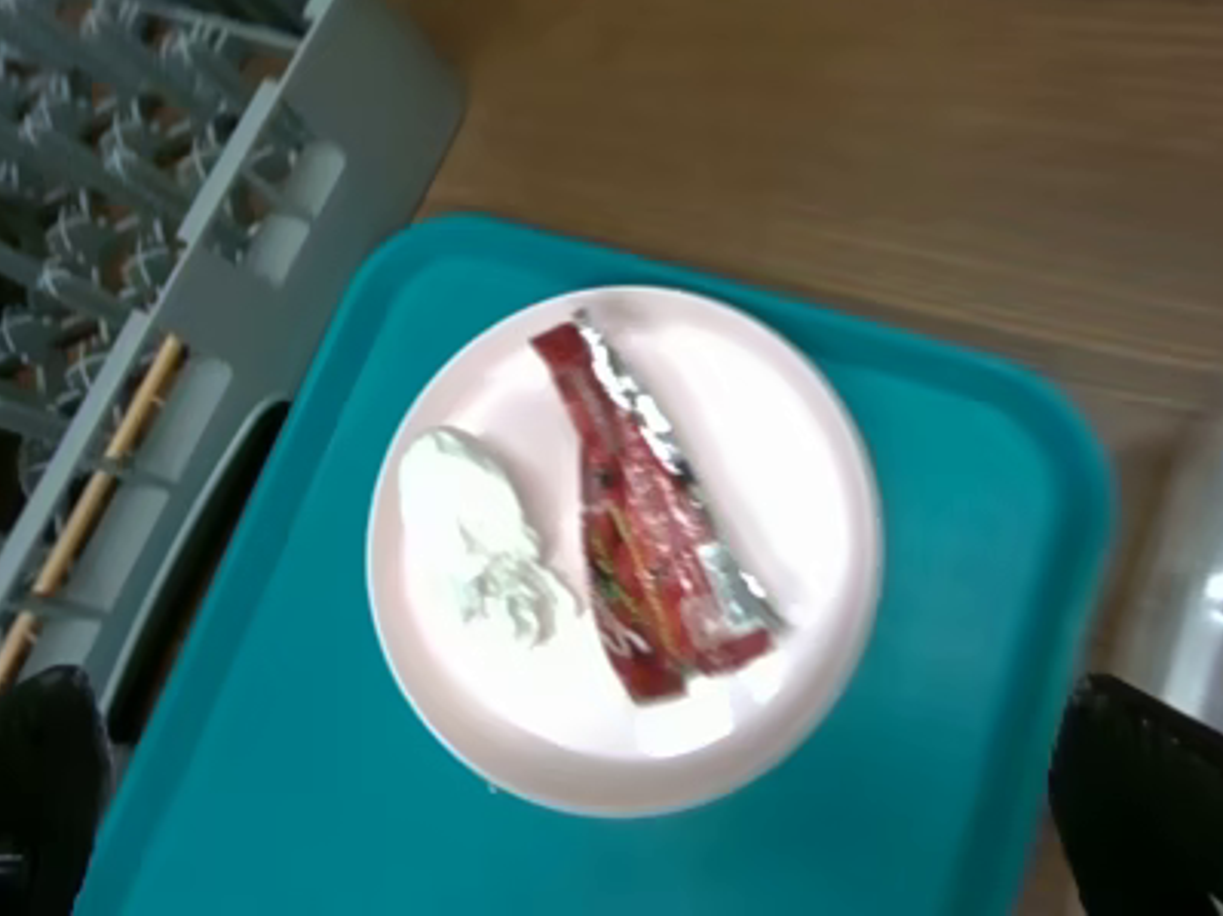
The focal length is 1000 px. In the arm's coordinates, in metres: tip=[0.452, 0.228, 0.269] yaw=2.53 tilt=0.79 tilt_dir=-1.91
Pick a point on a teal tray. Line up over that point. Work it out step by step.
Teal tray: pixel (298, 810)
Spot straight below the gripper: (776, 706)
Gap right in the image ≈ -0.182 m
Gap up in the image ≈ -0.040 m
Image right, in the arm's axes = (cos(yaw), sin(yaw)) = (cos(2.53), sin(2.53)) = (-0.819, 0.574)
Image up, in the arm's axes = (-sin(yaw), cos(yaw)) = (-0.574, -0.819)
Move = gap right × image right + gap up × image up = -0.182 × (-0.819, 0.574) + (-0.040) × (-0.574, -0.819) = (0.172, -0.072) m
Goal = tip + move = (0.452, 0.228) + (0.172, -0.072) = (0.624, 0.156) m
Length of the move = √(0.172² + (-0.072)²) = 0.186 m
Lined up before moving (within 0.02 m)? 0.186 ≥ 0.02, so no
